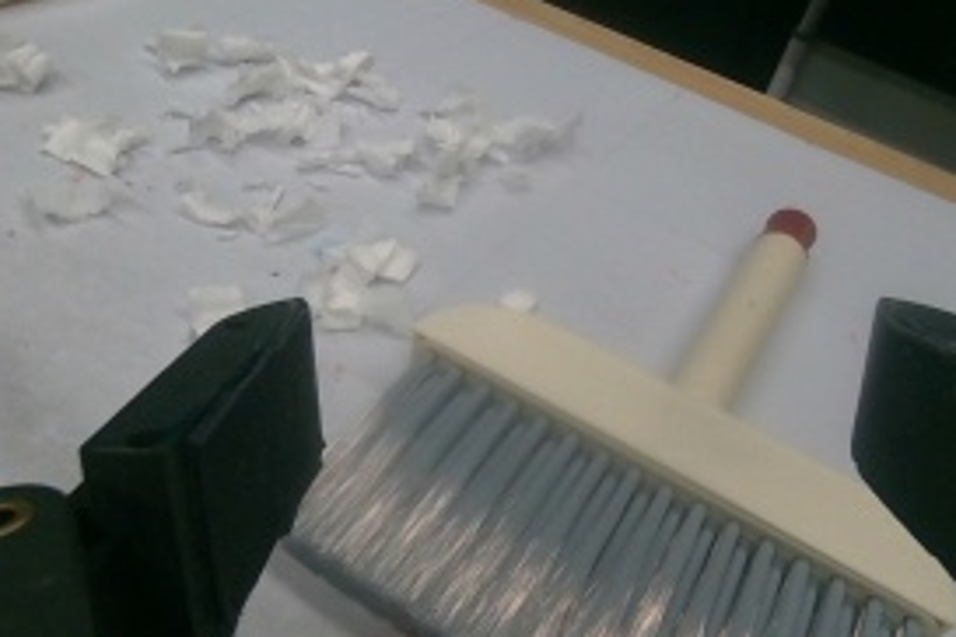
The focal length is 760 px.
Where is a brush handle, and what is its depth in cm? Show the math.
Position in the image: (723, 355)
Opposite edges: (726, 292), (774, 320)
Apparent span = sqrt((774 - 726)^2 + (320 - 292)^2) = 56 px
Physical span: about 2.1 cm
Distance = focal length * physical span / apparent span = 760 * 2.1 / 56 = 28.5 cm
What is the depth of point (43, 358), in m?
0.21
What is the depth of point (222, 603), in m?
0.07
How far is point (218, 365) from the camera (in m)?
0.08
